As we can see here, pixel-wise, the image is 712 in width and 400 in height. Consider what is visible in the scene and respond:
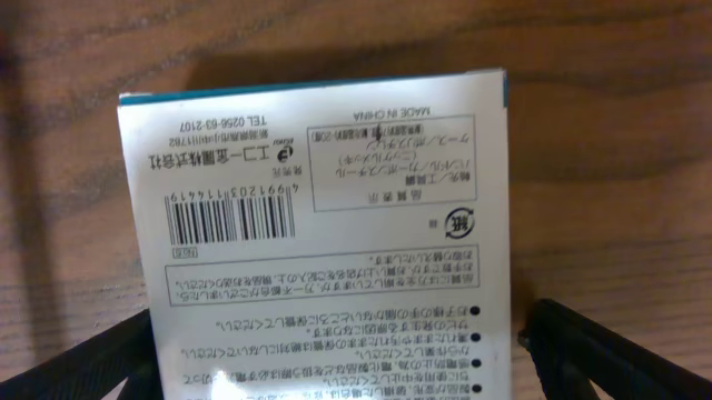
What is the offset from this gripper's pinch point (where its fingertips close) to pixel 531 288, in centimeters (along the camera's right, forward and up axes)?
(4.7, 0.0, 1.1)

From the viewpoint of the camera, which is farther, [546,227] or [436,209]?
[546,227]

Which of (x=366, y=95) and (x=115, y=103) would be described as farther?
(x=115, y=103)

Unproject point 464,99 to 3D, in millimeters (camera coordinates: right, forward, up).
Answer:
(21, 68, 19)

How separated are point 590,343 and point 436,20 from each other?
0.257ft

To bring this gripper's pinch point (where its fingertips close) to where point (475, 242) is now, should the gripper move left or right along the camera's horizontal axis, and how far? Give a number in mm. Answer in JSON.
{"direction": "right", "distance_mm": 25}

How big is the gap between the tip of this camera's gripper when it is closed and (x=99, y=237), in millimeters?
72

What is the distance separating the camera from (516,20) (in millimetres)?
85

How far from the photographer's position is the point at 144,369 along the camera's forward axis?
80 mm

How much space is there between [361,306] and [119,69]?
82 millimetres

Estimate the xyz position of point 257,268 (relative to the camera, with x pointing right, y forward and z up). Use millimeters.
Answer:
(-19, 73, -14)

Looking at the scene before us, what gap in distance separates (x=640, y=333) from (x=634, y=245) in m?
0.025

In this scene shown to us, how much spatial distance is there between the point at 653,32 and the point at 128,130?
0.119 metres

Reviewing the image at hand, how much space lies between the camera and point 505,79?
67 millimetres

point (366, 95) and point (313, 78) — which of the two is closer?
point (366, 95)

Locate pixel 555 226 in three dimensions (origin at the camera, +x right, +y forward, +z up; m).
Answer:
(0.052, 0.092, -0.007)

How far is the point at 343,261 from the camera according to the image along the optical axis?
0.238 ft

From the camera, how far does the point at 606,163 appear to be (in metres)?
0.090

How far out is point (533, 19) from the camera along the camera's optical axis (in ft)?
0.279

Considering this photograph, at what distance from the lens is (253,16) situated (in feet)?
0.284

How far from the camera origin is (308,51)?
88 millimetres

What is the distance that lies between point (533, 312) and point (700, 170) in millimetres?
54

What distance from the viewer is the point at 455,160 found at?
0.069 meters

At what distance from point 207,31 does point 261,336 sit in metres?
0.072
